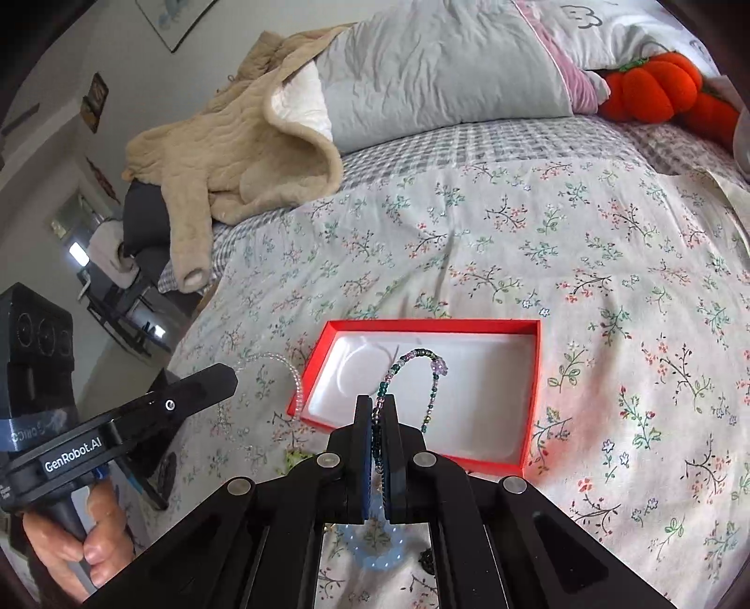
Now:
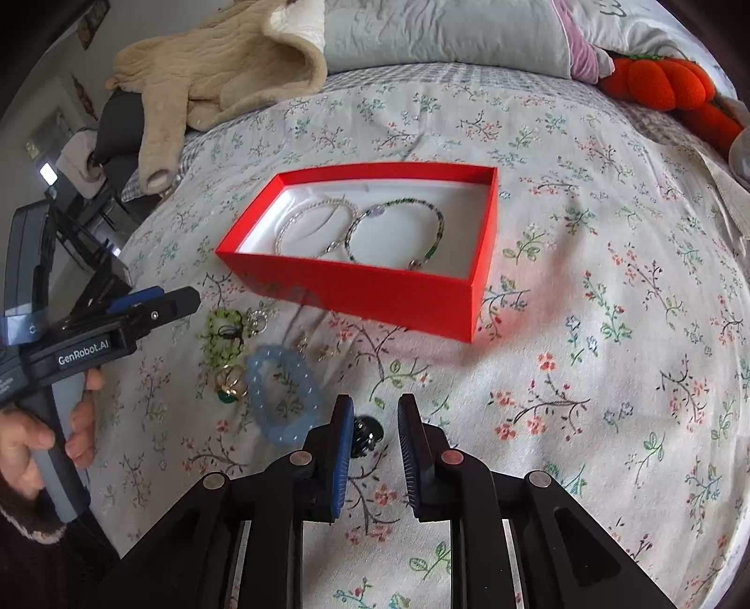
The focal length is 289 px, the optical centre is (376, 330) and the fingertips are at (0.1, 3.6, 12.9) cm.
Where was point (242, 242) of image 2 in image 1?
[309, 399]
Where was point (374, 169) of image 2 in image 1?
[423, 323]
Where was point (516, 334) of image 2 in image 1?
[560, 465]
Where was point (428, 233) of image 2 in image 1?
[483, 392]
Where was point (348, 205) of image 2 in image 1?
[404, 358]
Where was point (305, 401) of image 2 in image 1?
[391, 537]
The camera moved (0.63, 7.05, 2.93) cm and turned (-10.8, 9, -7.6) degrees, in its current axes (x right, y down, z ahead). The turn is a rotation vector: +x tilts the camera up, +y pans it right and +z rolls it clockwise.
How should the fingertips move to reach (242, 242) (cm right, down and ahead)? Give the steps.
Same point in image 1: (309, 399)
Lens distortion: too large to triangulate
Depth ≈ 19.8 cm
Right of the camera ≈ -10.3 cm
Down from the camera ≈ -6.7 cm
Offset = (right, down, depth) - fingertips = (-10.3, -6.7, 19.8) - (0.1, 3.6, 12.9) = (-10.4, -10.3, 6.9) cm
Would the fingertips close on that exact spot? no
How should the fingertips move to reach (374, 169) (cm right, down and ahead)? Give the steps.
Same point in image 1: (423, 323)
Lens distortion: too large to triangulate
Depth ≈ 17.8 cm
Right of the camera ≈ -0.2 cm
Down from the camera ≈ -11.1 cm
Offset = (right, down, depth) - fingertips = (-0.2, -11.1, 17.8) - (0.1, 3.6, 12.9) = (-0.3, -14.7, 4.9) cm
Would the fingertips close on that exact spot? no
